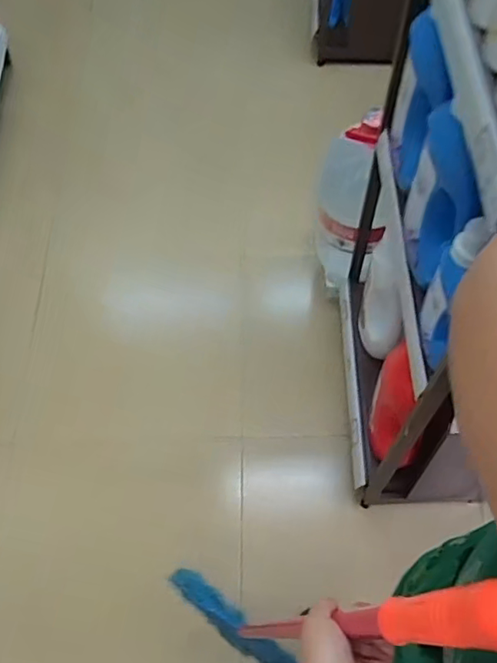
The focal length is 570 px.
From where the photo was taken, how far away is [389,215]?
140.3cm

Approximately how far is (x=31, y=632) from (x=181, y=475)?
1.569ft

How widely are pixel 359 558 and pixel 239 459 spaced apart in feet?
1.27

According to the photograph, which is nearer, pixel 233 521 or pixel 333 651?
pixel 333 651

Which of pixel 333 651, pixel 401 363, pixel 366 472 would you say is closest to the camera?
pixel 333 651

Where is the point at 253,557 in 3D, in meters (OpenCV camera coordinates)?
(0.014, 0.544, 1.276)

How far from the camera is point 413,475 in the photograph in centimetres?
123.5

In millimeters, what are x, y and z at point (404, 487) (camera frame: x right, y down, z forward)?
(370, 372, 1264)

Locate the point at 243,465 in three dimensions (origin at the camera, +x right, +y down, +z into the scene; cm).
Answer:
(-1.0, 34.7, 139.5)

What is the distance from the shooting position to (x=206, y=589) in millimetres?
1023

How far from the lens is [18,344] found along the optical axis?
2036mm

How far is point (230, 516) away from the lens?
4.354ft

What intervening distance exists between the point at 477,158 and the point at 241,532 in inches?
38.67

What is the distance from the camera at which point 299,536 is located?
130.1 centimetres

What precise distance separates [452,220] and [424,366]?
0.21 meters

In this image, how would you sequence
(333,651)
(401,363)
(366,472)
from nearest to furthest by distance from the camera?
(333,651), (401,363), (366,472)

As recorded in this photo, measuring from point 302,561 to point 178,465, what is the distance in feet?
1.26

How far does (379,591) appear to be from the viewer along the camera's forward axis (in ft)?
3.89

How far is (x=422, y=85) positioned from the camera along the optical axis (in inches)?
37.21

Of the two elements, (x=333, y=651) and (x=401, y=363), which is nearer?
(x=333, y=651)

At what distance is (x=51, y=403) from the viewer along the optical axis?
6.171 feet

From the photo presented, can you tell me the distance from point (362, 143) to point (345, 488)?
2.577ft
